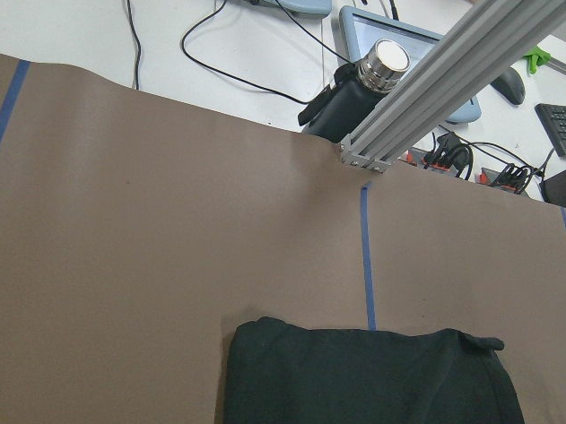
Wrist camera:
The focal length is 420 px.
Need the farther of the surface at (103,350) and the aluminium post at (446,78) from the camera.
The aluminium post at (446,78).
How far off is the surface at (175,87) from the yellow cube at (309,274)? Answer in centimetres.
Can't see any yellow cube.
